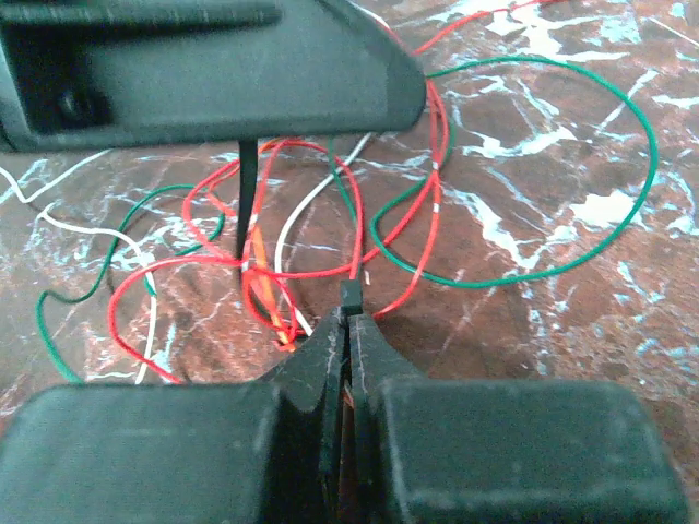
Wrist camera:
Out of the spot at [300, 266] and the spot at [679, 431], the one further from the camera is the spot at [300, 266].
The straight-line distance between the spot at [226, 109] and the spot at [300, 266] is 3.7 inches.
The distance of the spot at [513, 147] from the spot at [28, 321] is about 9.3 inches.
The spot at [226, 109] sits 3.4 inches from the camera.
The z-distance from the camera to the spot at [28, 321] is 8.1 inches.
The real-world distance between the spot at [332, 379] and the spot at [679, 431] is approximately 3.9 inches.
